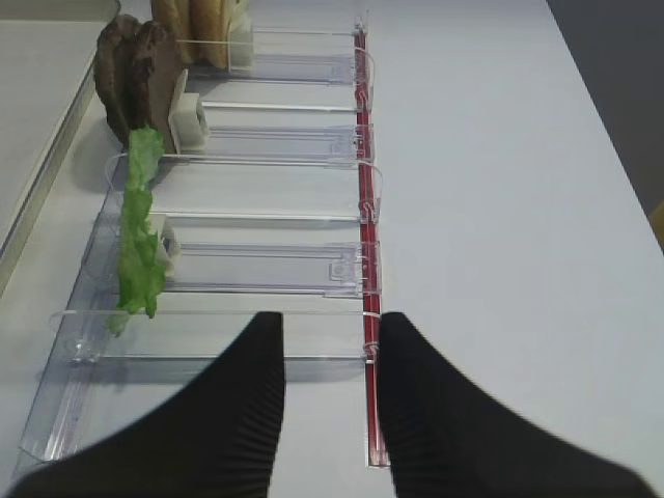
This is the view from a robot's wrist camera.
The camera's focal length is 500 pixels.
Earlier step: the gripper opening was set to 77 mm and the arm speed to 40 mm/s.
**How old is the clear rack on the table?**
The photo can't show how old the rack is.

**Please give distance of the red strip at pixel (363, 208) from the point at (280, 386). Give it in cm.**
Around 26.2 cm, point to point.

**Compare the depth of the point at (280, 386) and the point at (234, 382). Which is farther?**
The point at (280, 386).

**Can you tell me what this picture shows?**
A dark gripper reaches over a pale tabletop toward a clear slotted rack with a red strip along one side, holding a green leafy piece, some white blocks, and brown and tan slices.

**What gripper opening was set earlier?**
77 mm

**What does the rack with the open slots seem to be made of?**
It seems to be made of clear plastic, such as acrylic.

